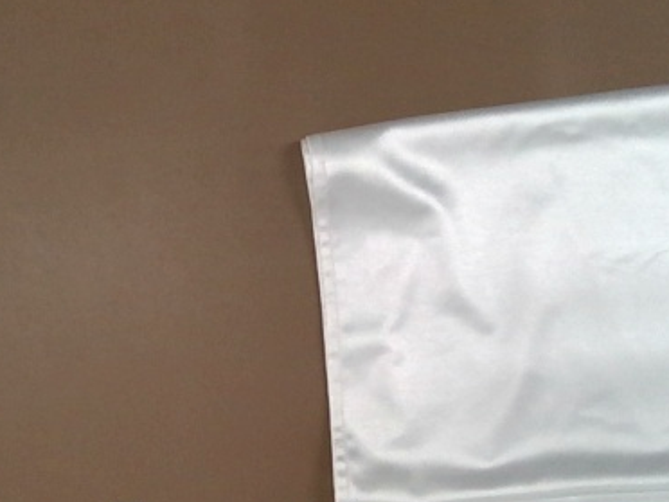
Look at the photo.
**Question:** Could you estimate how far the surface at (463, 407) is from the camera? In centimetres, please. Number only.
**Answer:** 59

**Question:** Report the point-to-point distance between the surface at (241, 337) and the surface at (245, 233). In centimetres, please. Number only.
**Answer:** 9

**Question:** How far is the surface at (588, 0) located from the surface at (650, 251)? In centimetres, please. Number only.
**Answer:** 22

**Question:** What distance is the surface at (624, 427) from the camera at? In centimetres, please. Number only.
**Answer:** 60

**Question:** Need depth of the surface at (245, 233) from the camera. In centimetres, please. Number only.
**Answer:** 60

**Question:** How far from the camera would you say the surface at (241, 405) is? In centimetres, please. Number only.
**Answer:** 59

